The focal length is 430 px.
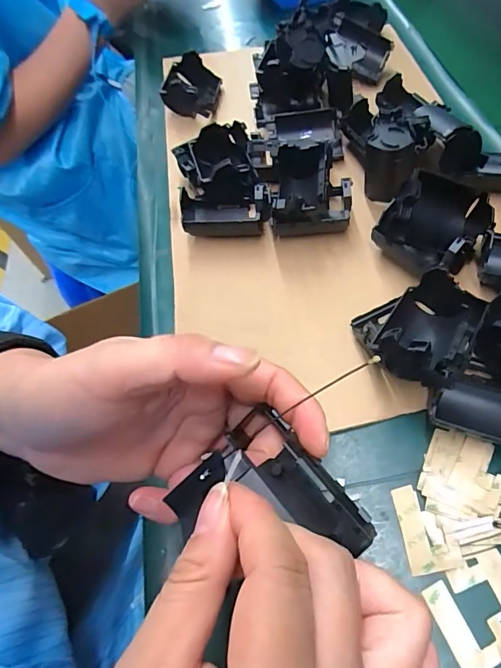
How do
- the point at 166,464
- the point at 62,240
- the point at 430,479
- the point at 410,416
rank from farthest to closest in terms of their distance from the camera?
the point at 62,240, the point at 410,416, the point at 430,479, the point at 166,464

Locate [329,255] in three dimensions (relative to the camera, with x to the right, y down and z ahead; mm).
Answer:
(72, -68, 348)

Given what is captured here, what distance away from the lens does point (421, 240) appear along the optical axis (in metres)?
0.311

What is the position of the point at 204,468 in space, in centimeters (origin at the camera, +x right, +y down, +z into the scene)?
(-1.3, 4.8, 16.5)

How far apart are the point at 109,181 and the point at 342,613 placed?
0.757 meters

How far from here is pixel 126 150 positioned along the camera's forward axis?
0.742m

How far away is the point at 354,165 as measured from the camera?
1.318 ft

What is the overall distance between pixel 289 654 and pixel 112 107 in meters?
0.768

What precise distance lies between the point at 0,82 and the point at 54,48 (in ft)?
0.578

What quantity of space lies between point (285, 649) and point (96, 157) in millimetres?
747

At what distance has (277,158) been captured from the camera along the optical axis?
14.56 inches

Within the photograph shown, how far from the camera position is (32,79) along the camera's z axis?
705 mm

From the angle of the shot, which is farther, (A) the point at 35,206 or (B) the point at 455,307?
(A) the point at 35,206

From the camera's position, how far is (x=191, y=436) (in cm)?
20.6

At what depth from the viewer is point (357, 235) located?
35.6cm

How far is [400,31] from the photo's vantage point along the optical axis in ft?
1.654

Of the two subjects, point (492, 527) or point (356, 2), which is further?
point (356, 2)

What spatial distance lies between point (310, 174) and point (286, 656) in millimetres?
353

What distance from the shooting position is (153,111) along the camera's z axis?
1.699 ft

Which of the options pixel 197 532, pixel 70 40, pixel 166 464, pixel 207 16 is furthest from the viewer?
pixel 70 40

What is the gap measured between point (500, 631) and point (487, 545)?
3.9 cm

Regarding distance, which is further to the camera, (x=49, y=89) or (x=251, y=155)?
(x=49, y=89)

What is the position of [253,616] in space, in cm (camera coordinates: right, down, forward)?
(0.3, 7.0, 11.3)
